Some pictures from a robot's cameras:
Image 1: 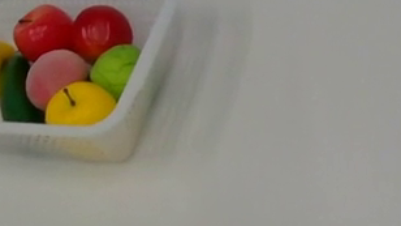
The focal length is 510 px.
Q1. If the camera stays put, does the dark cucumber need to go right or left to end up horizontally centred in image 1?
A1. Right

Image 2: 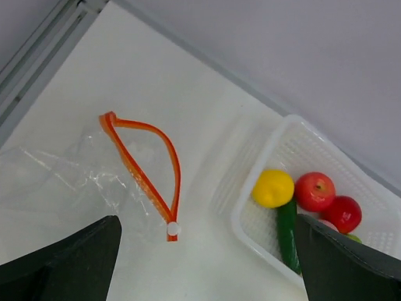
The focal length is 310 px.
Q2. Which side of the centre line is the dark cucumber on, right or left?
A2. Right

